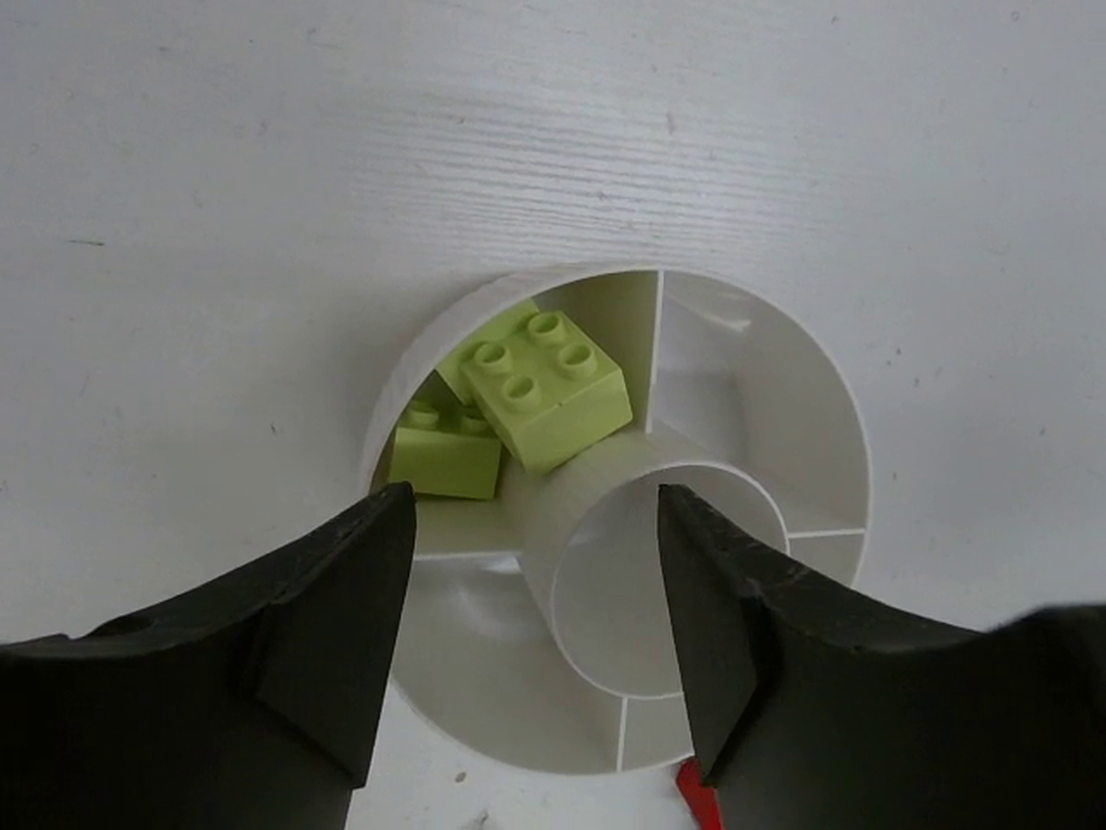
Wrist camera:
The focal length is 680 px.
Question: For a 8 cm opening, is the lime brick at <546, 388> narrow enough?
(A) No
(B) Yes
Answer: (B)

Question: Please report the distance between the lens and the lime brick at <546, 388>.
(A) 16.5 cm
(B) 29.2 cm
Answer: (A)

